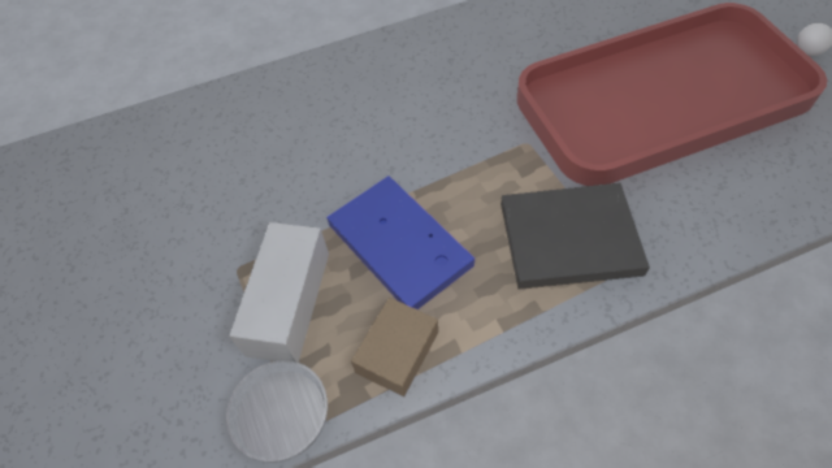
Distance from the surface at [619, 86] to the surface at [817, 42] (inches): 10.7 inches
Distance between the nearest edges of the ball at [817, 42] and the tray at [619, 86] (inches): 0.8 inches
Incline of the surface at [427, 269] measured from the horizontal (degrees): 0°
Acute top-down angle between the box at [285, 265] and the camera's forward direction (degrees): 14°
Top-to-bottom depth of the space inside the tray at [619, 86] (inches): 0.9 inches
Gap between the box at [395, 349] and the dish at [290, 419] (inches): 1.3 inches
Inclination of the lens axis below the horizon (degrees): 57°
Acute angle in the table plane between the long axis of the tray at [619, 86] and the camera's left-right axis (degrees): 21°
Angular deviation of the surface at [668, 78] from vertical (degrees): 90°
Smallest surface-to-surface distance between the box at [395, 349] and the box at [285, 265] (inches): 2.5 inches
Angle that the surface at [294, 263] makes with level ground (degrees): 0°
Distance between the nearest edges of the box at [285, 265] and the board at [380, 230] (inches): 0.9 inches
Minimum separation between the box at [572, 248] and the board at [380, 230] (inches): 1.7 inches
